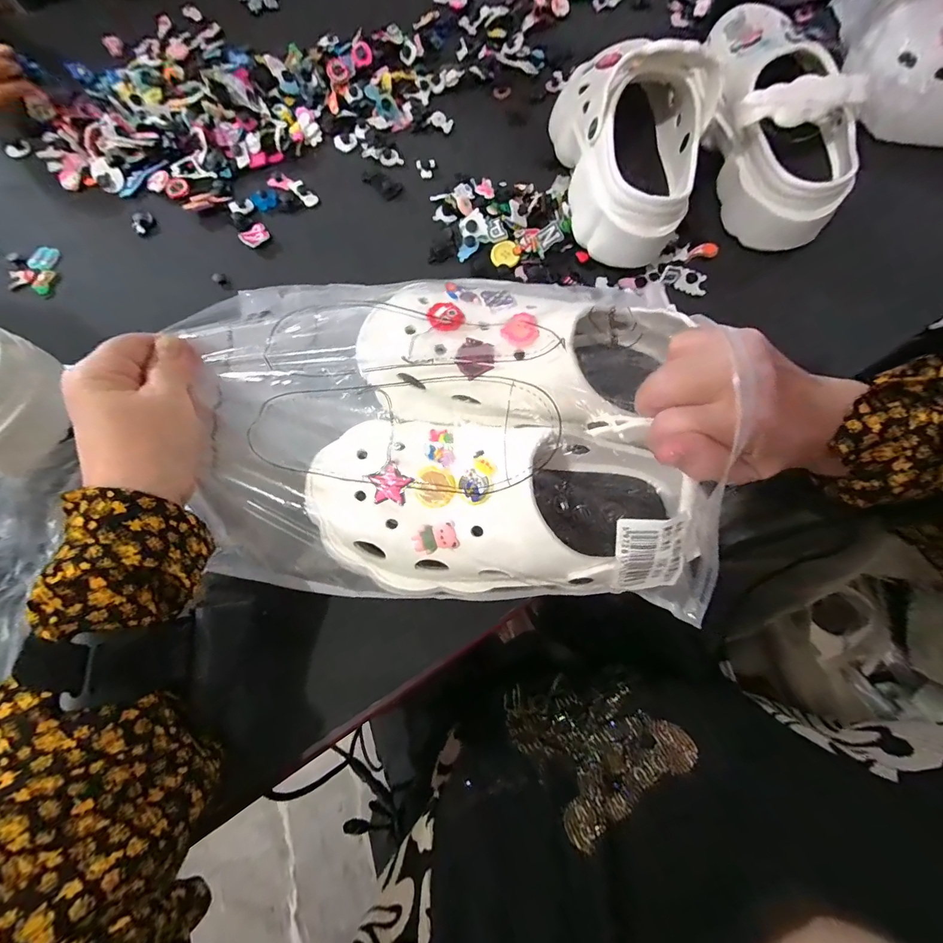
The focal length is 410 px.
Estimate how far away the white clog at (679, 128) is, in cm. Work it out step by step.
Edges: (675, 38), (608, 266)
Actual span ≈ 23.2 cm
Span in the image = √((675 − 608)² + (266 − 38)²) = 238 px
Distance from the camera = focal length × actual span / span in the image = 410 × 23.2 / 238 = 40.0 cm
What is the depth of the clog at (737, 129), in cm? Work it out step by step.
Edges: (777, 9), (773, 251)
Actual span ≈ 24.2 cm
Span in the image = √((777 − 773)² + (251 − 9)²) = 242 px
Distance from the camera = focal length × actual span / span in the image = 410 × 24.2 / 242 = 41.0 cm
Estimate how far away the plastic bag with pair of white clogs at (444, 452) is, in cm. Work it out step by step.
Edges: (212, 452), (721, 495)
Actual span ≈ 33.5 cm
Span in the image = √((721 − 212)² + (495 − 452)²) = 511 px
Distance from the camera = focal length × actual span / span in the image = 410 × 33.5 / 511 = 26.9 cm
